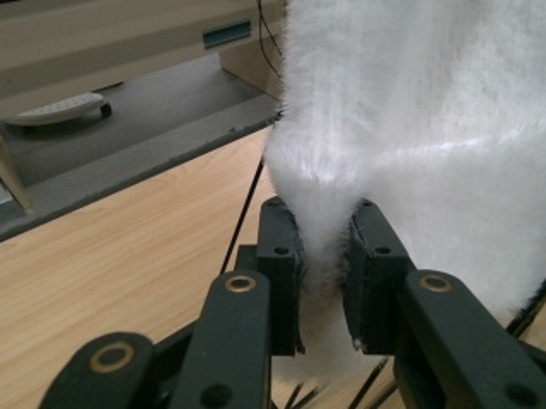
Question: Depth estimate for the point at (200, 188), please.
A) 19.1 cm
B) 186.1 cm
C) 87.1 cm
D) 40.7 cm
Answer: D

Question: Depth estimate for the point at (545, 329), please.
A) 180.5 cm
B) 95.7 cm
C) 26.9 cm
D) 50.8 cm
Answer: C

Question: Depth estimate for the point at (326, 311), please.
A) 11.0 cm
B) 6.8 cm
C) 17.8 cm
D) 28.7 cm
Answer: A

